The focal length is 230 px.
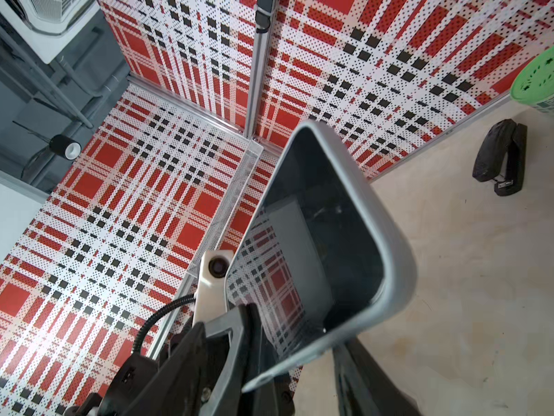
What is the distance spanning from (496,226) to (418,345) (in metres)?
0.197

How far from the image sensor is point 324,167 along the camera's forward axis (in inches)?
3.06

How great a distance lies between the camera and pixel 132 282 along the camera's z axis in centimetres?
70.8

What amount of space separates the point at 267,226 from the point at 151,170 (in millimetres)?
815

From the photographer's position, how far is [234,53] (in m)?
0.585

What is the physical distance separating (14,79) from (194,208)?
6.867 feet

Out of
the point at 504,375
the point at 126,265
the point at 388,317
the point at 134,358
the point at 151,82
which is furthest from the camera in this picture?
the point at 151,82

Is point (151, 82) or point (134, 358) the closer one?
point (134, 358)

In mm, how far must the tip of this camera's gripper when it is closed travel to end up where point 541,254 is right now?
351

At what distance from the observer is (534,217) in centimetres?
29.8

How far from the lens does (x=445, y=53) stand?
0.441 m

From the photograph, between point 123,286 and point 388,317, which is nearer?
point 388,317

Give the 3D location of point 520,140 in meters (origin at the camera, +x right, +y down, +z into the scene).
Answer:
(0.345, -0.091, 0.347)

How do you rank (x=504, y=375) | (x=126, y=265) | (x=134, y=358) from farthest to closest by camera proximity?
1. (x=126, y=265)
2. (x=504, y=375)
3. (x=134, y=358)

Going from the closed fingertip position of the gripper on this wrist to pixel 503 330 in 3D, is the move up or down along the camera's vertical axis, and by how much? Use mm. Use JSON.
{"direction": "down", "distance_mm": 81}

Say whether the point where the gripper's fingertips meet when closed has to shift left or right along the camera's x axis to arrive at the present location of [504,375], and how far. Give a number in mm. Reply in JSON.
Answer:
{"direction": "right", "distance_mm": 246}

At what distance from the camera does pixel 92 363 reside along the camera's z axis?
0.645m

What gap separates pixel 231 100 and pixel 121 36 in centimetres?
37.6

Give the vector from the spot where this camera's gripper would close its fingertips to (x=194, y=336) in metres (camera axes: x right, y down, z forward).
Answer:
(-0.023, -0.006, -0.014)

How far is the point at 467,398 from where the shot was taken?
0.937ft

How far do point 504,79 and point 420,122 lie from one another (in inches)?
6.37

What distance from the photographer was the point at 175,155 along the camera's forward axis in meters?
0.824

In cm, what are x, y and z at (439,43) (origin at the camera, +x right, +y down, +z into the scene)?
(29.1, -27.8, 42.9)

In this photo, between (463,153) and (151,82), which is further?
(151,82)

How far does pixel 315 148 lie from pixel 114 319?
84.6 centimetres

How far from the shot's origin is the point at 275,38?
1.685 feet

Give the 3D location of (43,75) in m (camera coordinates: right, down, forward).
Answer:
(-1.780, -0.945, 1.660)
